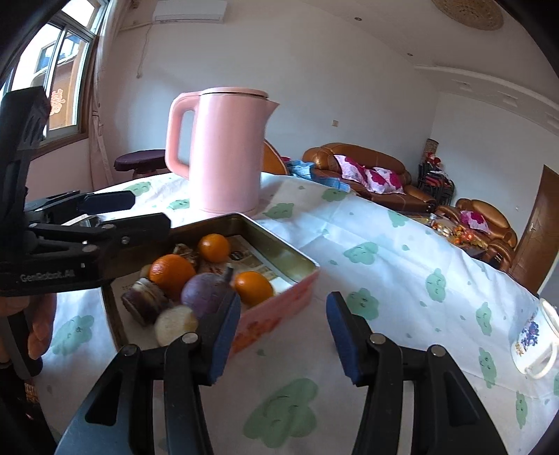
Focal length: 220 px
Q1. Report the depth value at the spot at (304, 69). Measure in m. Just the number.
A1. 2.01

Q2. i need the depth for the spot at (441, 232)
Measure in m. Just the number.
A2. 1.45

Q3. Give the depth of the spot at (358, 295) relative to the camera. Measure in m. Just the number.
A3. 0.25

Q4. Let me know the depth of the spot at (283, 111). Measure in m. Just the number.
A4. 2.25

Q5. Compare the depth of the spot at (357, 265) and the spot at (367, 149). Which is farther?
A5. spot at (367, 149)

